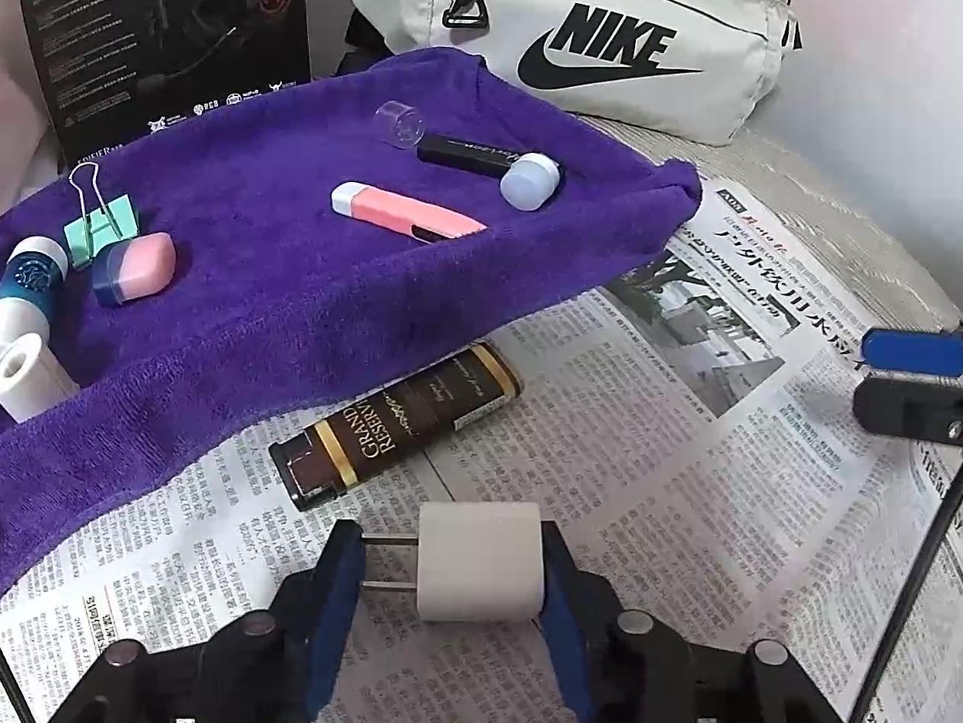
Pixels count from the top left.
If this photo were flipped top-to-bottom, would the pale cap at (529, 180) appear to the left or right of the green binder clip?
right
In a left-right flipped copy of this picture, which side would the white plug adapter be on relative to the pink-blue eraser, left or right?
left
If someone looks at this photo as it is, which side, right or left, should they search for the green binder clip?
left
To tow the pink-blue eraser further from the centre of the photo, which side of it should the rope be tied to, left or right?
left
